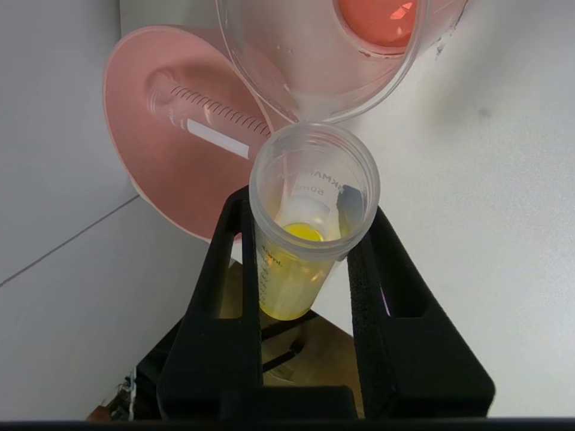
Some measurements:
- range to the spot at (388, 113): 9.9 inches.
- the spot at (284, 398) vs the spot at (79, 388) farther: The spot at (79, 388).
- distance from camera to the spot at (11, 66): 10.2 inches.
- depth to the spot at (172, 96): 10.7 inches.
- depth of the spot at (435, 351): 2.8 inches.
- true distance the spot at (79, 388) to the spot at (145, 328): 5.4 inches.
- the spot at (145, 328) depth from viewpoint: 26.2 inches.
